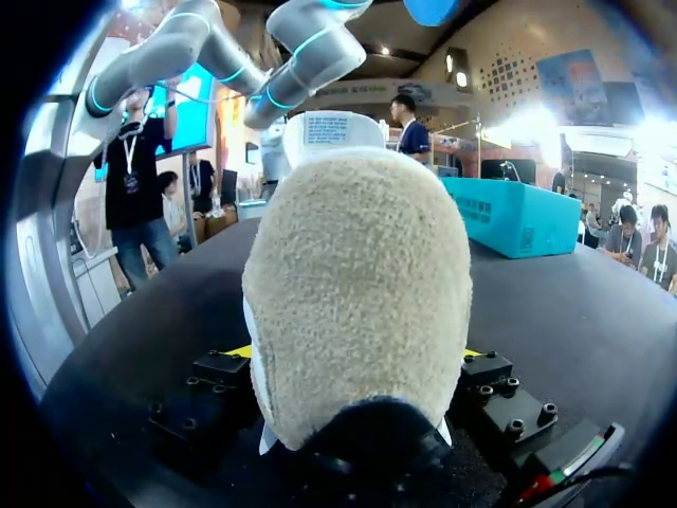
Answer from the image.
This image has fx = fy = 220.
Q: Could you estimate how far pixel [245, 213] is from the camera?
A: Looks like 124.1 cm.
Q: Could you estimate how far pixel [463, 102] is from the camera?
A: Looks like 448.3 cm.
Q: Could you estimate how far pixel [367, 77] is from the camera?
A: Looks like 498.4 cm.
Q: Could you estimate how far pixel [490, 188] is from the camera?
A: Looks like 37.6 cm.
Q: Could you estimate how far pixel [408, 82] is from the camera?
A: Looks like 479.9 cm.
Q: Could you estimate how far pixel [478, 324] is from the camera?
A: Looks like 17.8 cm.
